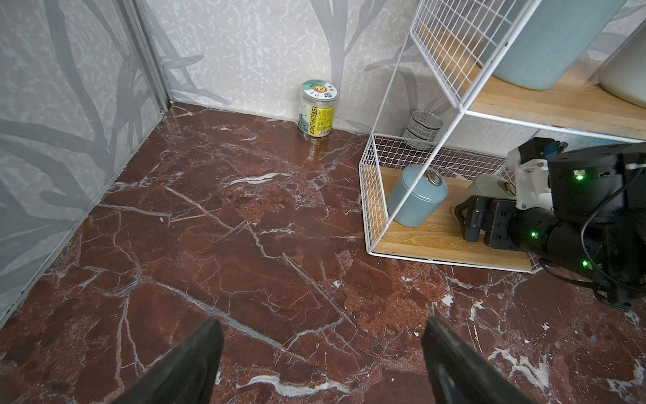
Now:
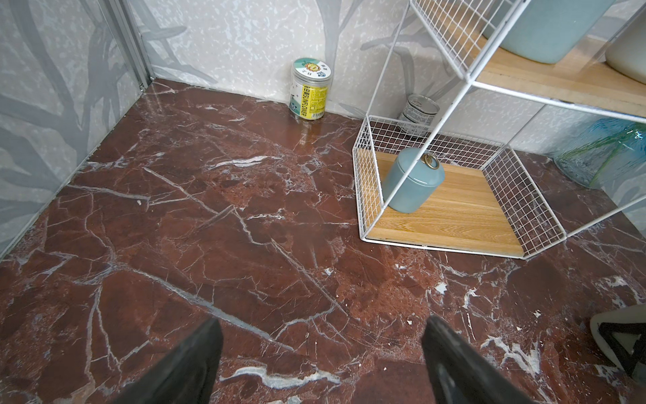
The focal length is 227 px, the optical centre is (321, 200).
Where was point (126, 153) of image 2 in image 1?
[149, 173]
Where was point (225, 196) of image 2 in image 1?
[239, 212]
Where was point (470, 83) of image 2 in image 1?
[463, 112]
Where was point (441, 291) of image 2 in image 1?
[447, 303]
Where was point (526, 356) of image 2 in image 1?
[534, 369]
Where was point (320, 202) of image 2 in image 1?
[328, 216]
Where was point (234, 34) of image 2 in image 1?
[246, 60]
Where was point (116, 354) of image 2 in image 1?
[142, 361]
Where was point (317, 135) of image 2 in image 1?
[324, 151]
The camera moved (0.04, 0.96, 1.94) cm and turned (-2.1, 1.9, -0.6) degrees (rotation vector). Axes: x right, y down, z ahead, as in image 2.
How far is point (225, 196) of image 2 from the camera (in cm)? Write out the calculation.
Same point in image 1: (239, 212)
Lens distortion: small
Without the rotation = (239, 212) rotated by (2.1, -1.9, 0.6) degrees = (230, 203)
Disparity in y = 203 - 196 = 7 px, too small to triangulate
Depth: about 35.1 cm
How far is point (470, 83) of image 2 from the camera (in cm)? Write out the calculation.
Same point in image 1: (463, 112)
Lens distortion: small, but non-square pixels can throw off triangulation
Depth: about 16.7 cm
